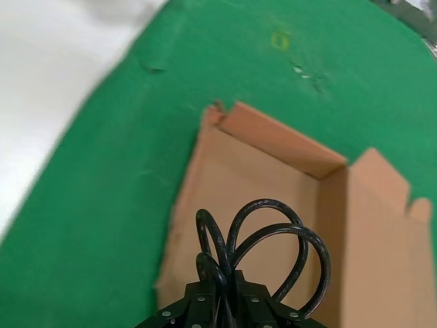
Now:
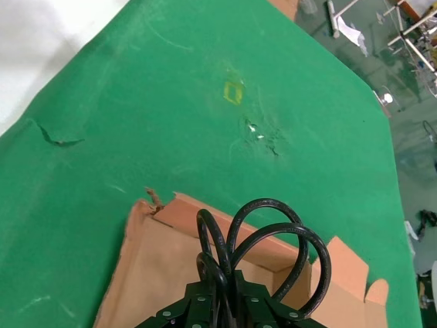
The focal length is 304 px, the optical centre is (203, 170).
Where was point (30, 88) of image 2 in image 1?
[126, 37]
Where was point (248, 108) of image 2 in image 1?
[293, 53]
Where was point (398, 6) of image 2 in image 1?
out of view
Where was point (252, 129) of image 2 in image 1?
[297, 70]
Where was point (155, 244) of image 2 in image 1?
[221, 147]
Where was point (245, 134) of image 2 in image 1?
[291, 74]
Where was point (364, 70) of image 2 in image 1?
[428, 35]
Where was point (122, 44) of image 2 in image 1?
[189, 1]
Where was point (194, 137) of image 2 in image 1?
[248, 74]
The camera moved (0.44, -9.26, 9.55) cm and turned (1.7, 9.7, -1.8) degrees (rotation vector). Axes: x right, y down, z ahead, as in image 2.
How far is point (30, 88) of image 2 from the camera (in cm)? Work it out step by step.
In image 1: (126, 37)
Lens distortion: small
Corrected for the turn = (126, 37) rotated by (-1.7, -9.7, 1.8) degrees = (74, 37)
Shift in y = 37 - 88 = -51 px
Pixels from centre = 37 - 170 = -133 px
Depth = (focal length * move down - pixels from centre * move ahead) / shift = (304 * (-9.26) - (-133) * 9.55) / (-51) = (-2815.04 - (-1270.15)) / (-51) = -1544.89 / (-51) = 30.3 cm
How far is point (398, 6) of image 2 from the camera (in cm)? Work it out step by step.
In image 1: out of view, so can't triangulate
Depth ~ 419.3 cm
